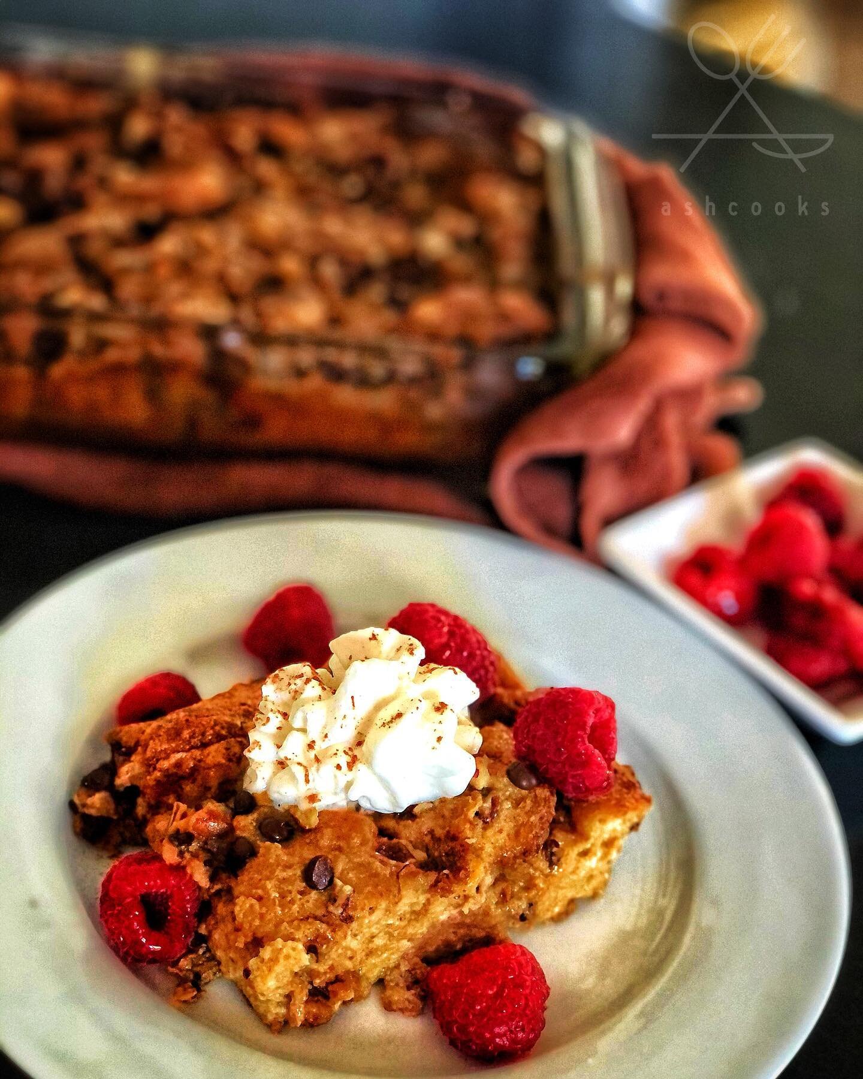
Comparing the whipped cream dollop at pixel 364,728 with the folded cloth napkin at pixel 640,383, the nearer to the camera is the whipped cream dollop.
From one end to the other, the slice of bread pudding at pixel 347,861 is roughly 98 millimetres.
To grasp the fresh raspberry at pixel 490,1001, the gripper must open about 21 millimetres.
